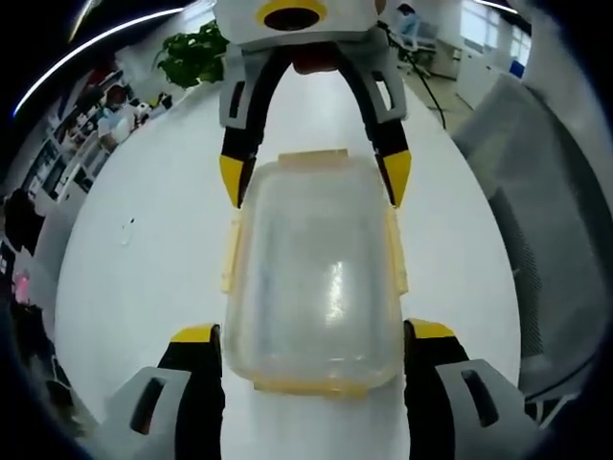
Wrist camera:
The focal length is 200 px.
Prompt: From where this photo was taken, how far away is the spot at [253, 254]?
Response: 181mm

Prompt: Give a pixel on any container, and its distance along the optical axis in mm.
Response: [314, 283], 170mm

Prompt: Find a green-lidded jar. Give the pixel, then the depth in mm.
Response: not found

